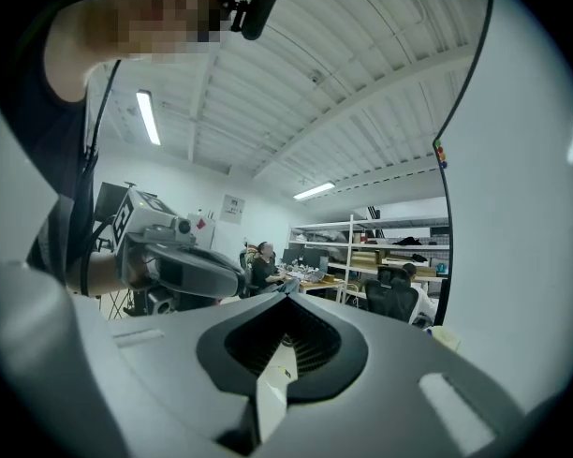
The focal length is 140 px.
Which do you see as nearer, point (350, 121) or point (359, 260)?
point (350, 121)

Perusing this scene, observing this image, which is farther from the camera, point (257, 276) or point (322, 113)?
point (257, 276)

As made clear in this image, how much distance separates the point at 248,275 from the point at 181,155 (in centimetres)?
284.4

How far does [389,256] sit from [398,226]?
2.153 feet

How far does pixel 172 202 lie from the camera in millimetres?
2320

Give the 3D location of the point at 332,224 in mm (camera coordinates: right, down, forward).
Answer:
(925, -91, 2735)

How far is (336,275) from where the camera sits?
2.69 metres

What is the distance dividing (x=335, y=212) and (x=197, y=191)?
3.33 meters

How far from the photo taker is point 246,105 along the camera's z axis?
1.42 meters

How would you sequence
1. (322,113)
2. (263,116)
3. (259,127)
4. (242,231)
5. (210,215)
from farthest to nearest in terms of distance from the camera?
(242,231) > (210,215) > (259,127) > (263,116) > (322,113)

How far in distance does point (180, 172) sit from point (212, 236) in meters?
1.55

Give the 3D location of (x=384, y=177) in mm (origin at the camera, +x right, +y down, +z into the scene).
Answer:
(1770, -925, 2161)

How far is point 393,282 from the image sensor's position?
0.96 meters

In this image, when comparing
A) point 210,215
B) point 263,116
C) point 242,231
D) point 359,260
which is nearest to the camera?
point 263,116

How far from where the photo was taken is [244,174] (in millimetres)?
3094

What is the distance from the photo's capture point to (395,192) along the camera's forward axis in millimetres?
2341

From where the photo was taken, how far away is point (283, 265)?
2987 mm

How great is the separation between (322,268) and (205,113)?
2.93 m

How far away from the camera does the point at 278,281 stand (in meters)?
2.04

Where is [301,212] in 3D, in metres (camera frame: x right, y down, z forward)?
(0.424, -0.492, 4.076)

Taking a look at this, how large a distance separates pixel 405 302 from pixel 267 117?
2.55m

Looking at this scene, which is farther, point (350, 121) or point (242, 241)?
point (242, 241)

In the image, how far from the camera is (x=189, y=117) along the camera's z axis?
56.35 inches
